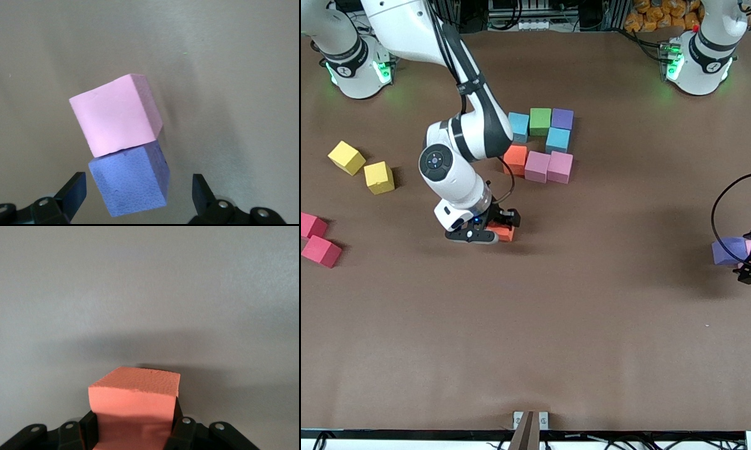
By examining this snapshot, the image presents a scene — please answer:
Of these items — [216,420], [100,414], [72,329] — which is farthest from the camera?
[72,329]

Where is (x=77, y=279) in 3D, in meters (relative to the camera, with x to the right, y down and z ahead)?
(-0.080, -0.066, 0.199)

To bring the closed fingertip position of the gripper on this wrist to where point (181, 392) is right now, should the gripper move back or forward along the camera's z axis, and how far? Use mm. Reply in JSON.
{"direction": "forward", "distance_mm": 21}

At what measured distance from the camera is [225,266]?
159mm

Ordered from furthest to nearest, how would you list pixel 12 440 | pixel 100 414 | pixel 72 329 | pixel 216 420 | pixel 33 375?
pixel 33 375 → pixel 72 329 → pixel 216 420 → pixel 100 414 → pixel 12 440

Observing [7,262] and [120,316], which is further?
[7,262]

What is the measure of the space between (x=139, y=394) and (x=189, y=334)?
0.290 feet

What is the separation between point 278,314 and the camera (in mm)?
153

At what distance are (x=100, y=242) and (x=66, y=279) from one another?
5.7 cm

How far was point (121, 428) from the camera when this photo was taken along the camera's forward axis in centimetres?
11.6

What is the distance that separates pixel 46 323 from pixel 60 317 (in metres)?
0.022

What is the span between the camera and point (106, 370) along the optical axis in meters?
0.204

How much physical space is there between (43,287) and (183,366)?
0.185 metres

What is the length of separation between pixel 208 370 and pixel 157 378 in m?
0.061

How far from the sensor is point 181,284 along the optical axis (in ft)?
0.561

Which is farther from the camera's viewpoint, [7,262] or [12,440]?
[7,262]

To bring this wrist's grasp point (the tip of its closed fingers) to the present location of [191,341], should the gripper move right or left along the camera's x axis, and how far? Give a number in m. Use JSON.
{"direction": "right", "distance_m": 0.050}

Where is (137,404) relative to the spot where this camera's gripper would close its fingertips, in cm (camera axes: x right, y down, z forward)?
(0.3, -1.9, -5.3)

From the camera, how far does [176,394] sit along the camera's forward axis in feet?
0.361

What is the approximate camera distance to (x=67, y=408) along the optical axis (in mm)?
226

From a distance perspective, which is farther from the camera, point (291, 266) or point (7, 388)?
point (7, 388)

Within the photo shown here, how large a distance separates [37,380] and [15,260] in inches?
5.97

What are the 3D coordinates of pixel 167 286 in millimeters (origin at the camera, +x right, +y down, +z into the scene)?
(16, -51, 175)

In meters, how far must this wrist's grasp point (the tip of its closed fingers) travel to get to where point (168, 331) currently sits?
0.074

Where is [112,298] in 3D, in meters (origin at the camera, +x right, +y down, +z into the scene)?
(-0.040, -0.042, 0.191)

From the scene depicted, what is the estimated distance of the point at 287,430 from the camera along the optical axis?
16.3cm

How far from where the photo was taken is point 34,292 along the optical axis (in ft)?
0.708
